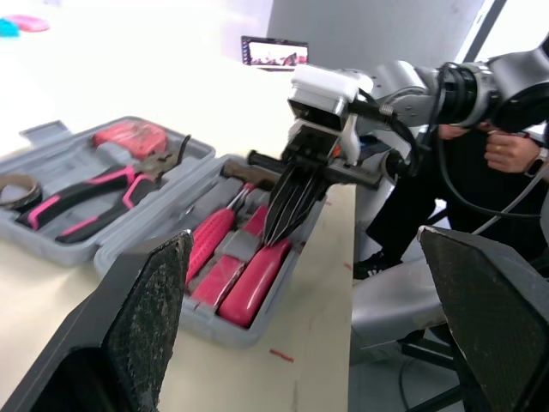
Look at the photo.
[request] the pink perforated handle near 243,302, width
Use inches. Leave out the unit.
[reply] 0.8
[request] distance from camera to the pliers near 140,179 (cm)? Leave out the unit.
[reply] 28.3
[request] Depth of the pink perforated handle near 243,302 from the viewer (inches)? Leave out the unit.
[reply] 8.1
